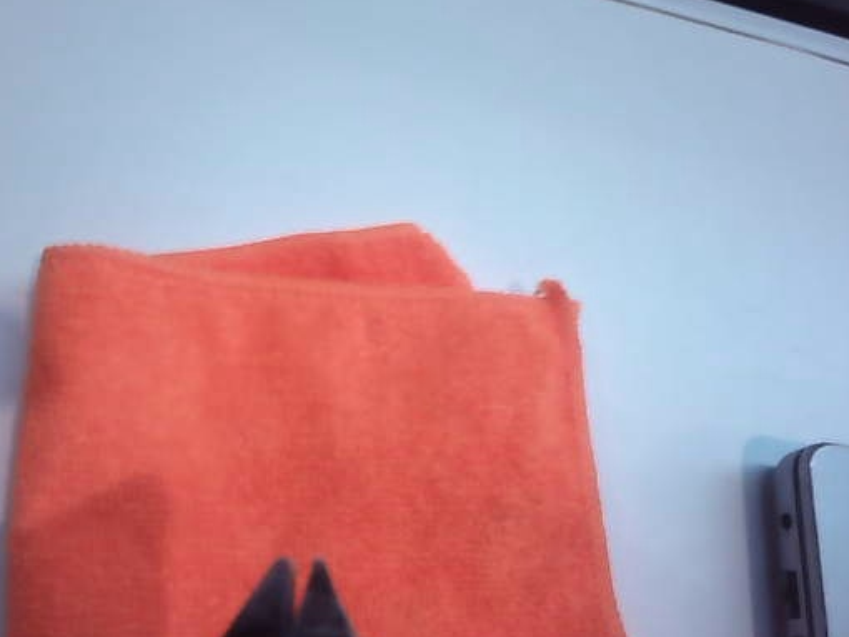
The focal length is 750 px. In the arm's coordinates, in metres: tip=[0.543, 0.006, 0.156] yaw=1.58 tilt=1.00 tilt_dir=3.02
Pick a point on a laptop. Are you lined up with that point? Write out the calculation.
Laptop: at (833, 562)
Where the gripper would land if lowered straight down: (238, 635)
Gap right in the image ≈ 0.163 m
Gap up in the image ≈ 0.023 m
Image right, in the arm's axes = (cos(yaw), sin(yaw)) = (cos(1.58), sin(1.58)) = (-0.009, 1.000)
Image up, in the arm's axes = (-sin(yaw), cos(yaw)) = (-1.000, -0.009)
Move = gap right × image right + gap up × image up = 0.163 × (-0.009, 1.000) + 0.023 × (-1.000, -0.009) = (-0.024, 0.163) m
Goal = tip + move = (0.543, 0.006) + (-0.024, 0.163) = (0.519, 0.169) m
Distance to move = √((-0.024)² + 0.163²) = 0.165 m
Lined up (within 0.02 m)? 0.165 ≥ 0.02, so no
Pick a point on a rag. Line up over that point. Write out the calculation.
Rag: at (300, 461)
Where the gripper would land if lowered straight down: (238, 635)
Gap right in the image ≈ 0.011 m
Gap up in the image ≈ 0.042 m
Image right, in the arm's axes = (cos(yaw), sin(yaw)) = (cos(1.58), sin(1.58)) = (-0.009, 1.000)
Image up, in the arm's axes = (-sin(yaw), cos(yaw)) = (-1.000, -0.009)
Move = gap right × image right + gap up × image up = 0.011 × (-0.009, 1.000) + 0.042 × (-1.000, -0.009) = (-0.042, 0.011) m
Goal = tip + move = (0.543, 0.006) + (-0.042, 0.011) = (0.501, 0.017) m
Distance to move = √((-0.042)² + 0.011²) = 0.043 m
Lined up already (within 0.02 m)? 0.043 ≥ 0.02, so no
